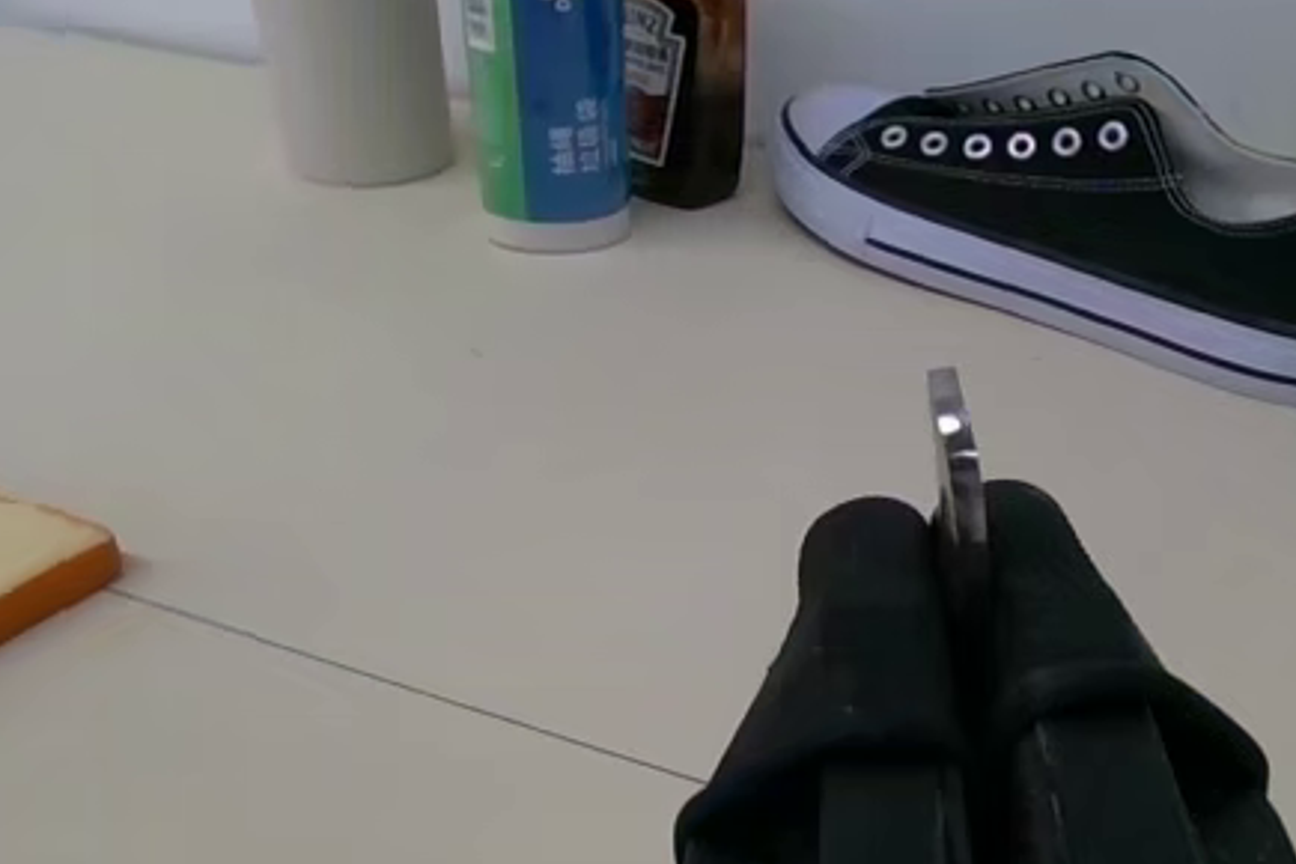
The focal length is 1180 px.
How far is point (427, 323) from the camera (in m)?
0.417
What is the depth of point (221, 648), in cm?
27.1
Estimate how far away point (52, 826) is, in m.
0.226
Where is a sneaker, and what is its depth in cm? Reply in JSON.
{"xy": [1077, 201], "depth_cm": 43.1}
